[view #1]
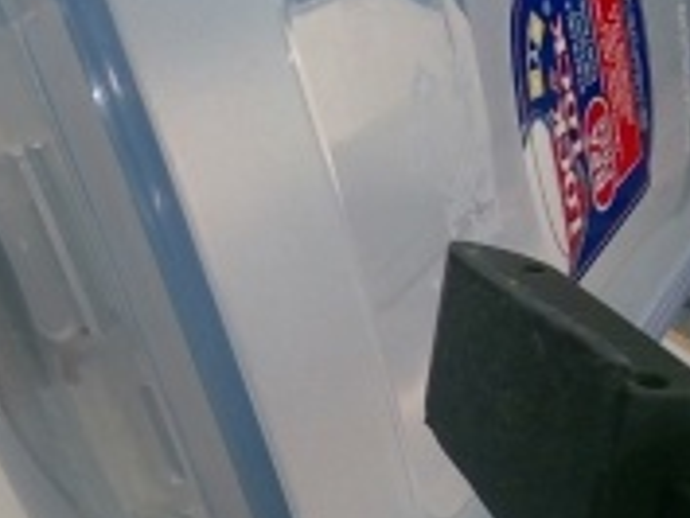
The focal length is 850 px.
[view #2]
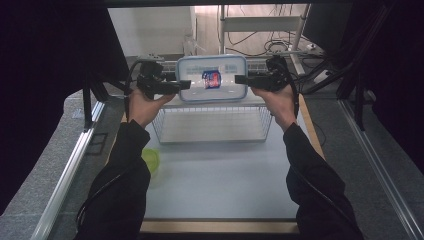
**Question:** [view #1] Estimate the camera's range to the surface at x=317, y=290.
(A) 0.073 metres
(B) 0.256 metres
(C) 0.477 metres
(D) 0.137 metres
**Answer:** (D) 0.137 metres

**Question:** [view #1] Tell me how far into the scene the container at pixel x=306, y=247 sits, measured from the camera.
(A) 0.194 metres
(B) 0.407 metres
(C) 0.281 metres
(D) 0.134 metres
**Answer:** (D) 0.134 metres

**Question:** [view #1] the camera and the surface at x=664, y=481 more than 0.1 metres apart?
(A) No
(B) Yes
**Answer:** (A) No

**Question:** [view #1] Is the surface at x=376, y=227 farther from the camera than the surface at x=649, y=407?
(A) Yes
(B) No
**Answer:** (A) Yes

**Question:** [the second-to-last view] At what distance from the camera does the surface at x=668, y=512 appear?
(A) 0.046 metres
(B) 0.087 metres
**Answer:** (B) 0.087 metres

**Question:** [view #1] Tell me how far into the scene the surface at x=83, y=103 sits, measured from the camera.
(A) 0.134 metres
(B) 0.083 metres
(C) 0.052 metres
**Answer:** (B) 0.083 metres

